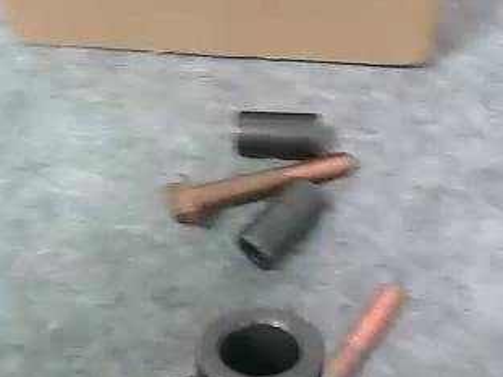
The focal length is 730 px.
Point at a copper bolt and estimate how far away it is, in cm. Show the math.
Position in the image: (194, 201)
Endpoints: (171, 206), (348, 174)
Apparent size = √((348 - 171)² + (206 - 174)²) = 180 px
True size ≈ 7.2 cm
Distance from the camera = focal length · true size / apparent size = 730 · 7.2 / 180 = 29.2 cm
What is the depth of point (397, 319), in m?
0.269
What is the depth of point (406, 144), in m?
0.305
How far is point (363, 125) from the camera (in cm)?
31.0
